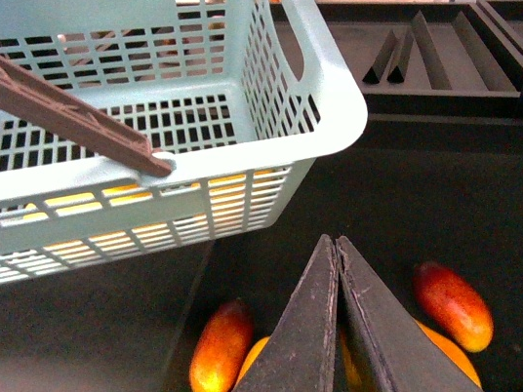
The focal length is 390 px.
To reach the mango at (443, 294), does the brown handle need to go left or right, judging by the image? -> right
Looking from the brown handle in the image, is the mango up or down? -> down
width of the mango less than 2 cm? (yes/no) -> No
Which way does the brown handle need to move relative to the camera to reach the mango, farther or closer? -> farther
